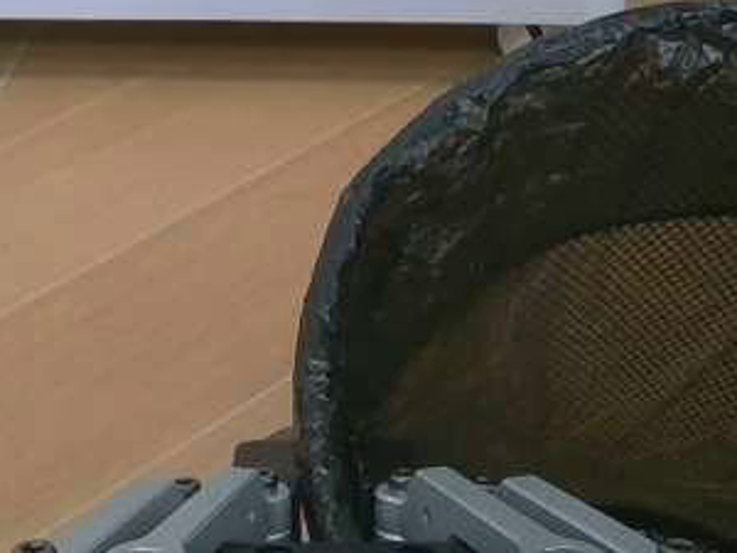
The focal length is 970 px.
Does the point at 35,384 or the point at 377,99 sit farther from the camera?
The point at 377,99

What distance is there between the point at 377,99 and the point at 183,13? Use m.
0.15 metres

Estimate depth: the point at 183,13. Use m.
0.66 metres

